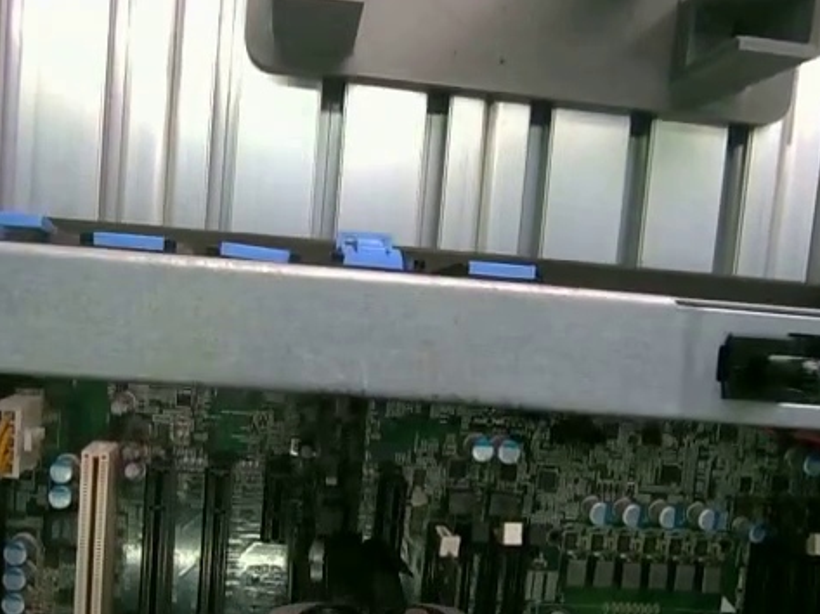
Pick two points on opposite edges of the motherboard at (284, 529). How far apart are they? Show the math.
Real size ≈ 27.5 cm
Opposite edges: (7, 527), (764, 535)
Size in the image = √((764 − 7)² + (535 − 527)²) = 757 px
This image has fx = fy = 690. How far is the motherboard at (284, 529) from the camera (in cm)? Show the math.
Depth = focal length × real size ÷ size in the image = 690 × 27.5 ÷ 757 = 25.1 cm
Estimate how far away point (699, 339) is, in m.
0.093
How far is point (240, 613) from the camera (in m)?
0.246
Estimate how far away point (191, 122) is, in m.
0.250
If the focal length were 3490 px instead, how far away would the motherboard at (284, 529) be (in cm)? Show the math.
Depth = focal length × real size ÷ size in the image = 3490 × 27.5 ÷ 757 = 126.8 cm
